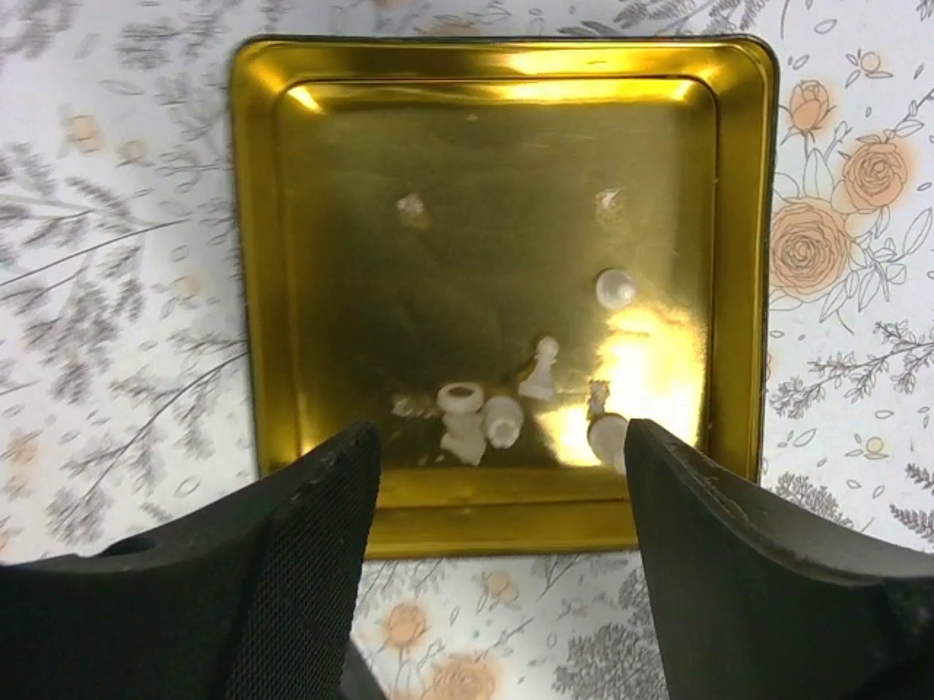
Along the tool axis, the gold tray at (464, 171) sits beyond the tool tip by 12.9cm.
The sideways correction needed to align the end effector with the white pawn at (539, 382) is 1.3cm to the right.
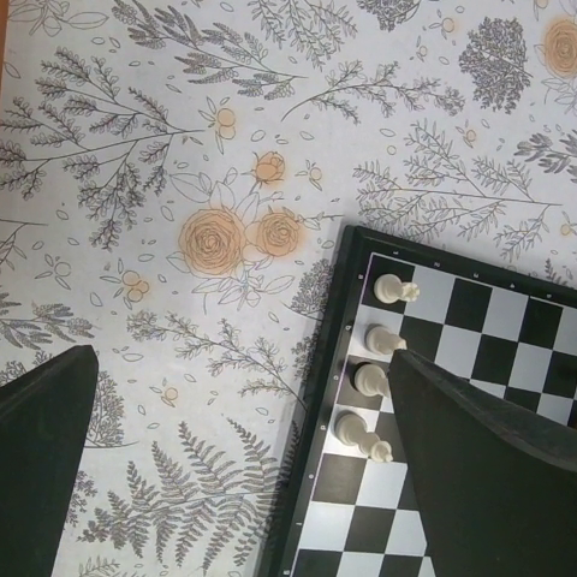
Along the tool axis, the board at (506, 327) sits beyond the tool tip by 12.7cm.
The sideways correction needed to align the end effector with the small cream pawn at (393, 291) is 8.7cm to the right.
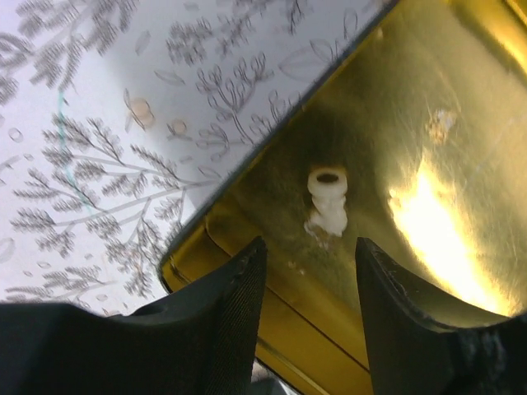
Along the tool axis, the gold tin at (478, 121) sits beyond the tool tip by 4.7cm.
The sideways correction needed to align the end effector with the gold tin at (478, 121) is 7.4cm to the right.
